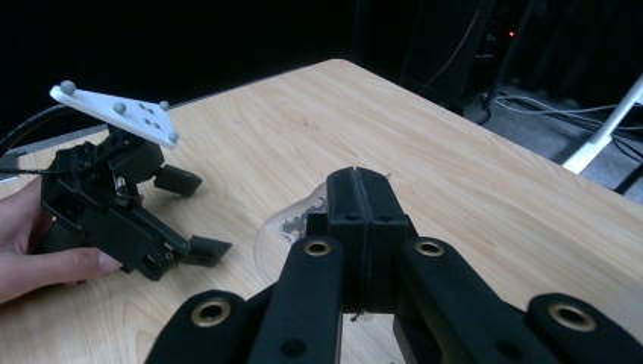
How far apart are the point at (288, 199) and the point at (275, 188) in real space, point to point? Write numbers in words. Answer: Two centimetres.
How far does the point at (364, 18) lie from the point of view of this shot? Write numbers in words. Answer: One hundred thirty-six centimetres.
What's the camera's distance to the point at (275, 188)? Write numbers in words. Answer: Thirty-five centimetres.
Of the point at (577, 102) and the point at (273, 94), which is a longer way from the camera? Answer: The point at (577, 102).
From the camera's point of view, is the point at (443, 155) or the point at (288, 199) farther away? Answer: The point at (443, 155).
